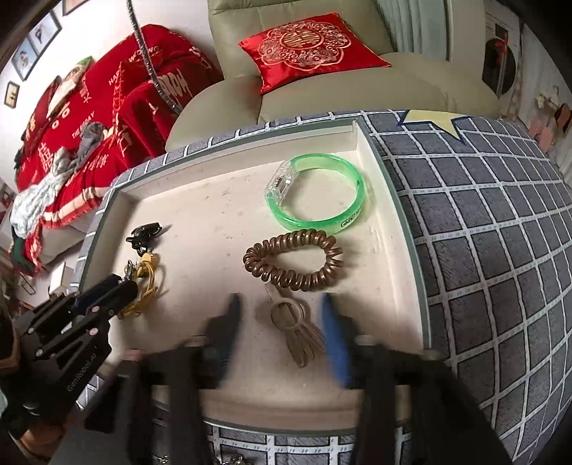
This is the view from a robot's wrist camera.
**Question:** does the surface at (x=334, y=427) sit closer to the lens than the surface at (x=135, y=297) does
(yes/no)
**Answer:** yes

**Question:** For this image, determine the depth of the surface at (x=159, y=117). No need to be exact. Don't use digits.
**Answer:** five hundred forty-one millimetres

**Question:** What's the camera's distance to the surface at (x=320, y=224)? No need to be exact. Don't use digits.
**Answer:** one hundred thirty-eight millimetres

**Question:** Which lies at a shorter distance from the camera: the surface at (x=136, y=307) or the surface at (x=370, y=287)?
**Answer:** the surface at (x=370, y=287)

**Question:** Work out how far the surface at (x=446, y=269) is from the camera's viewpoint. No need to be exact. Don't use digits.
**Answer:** one hundred seventeen millimetres

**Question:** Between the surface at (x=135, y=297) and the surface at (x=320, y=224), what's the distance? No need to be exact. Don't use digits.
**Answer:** one hundred fifty-six millimetres

